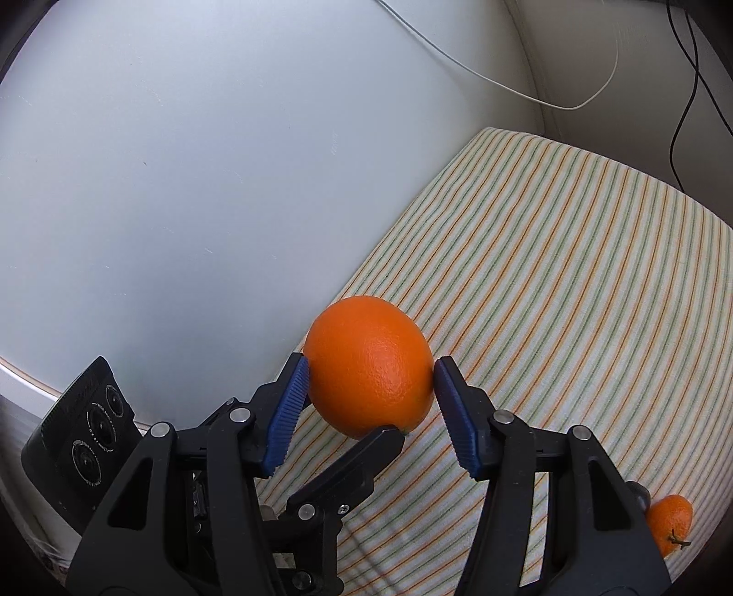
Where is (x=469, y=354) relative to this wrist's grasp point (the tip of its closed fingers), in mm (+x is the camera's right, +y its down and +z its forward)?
(49, -4, 4)

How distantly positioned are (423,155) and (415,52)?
9.0cm

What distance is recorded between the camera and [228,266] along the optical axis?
165 mm

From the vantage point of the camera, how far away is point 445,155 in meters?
0.222

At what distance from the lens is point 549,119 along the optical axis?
0.938 ft

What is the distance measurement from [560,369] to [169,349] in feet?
0.773

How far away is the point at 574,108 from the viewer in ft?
0.753

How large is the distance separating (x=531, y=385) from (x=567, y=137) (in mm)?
379

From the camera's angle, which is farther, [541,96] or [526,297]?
[541,96]

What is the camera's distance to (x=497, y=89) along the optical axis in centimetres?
21.8

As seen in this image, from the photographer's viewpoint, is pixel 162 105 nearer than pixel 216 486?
No

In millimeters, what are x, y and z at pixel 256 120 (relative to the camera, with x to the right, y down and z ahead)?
(-64, -97, 132)

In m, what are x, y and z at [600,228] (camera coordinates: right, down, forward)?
(0.129, -0.034, 0.115)

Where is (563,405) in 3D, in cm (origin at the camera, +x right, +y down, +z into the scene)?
(8.7, 5.1, 9.6)

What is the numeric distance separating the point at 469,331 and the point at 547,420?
61 mm

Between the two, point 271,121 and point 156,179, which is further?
point 271,121

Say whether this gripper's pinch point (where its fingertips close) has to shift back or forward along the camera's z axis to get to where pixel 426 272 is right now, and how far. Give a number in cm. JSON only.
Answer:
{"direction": "forward", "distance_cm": 4.0}

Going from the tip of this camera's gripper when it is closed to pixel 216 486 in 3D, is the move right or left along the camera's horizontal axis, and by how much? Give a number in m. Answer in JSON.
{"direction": "left", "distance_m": 0.035}

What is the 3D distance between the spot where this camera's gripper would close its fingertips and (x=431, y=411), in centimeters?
3.9

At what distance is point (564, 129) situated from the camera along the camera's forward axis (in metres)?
0.279

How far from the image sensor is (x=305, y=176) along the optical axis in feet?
0.552

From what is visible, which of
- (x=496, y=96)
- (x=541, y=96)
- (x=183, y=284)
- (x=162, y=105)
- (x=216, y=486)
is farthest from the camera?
(x=541, y=96)

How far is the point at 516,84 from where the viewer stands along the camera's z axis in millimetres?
228

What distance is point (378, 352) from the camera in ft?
0.351

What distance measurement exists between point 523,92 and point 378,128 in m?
0.227

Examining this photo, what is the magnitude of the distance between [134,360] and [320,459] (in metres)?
0.147

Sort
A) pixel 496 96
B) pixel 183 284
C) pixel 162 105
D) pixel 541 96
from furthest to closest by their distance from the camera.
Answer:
pixel 541 96 > pixel 496 96 > pixel 183 284 > pixel 162 105
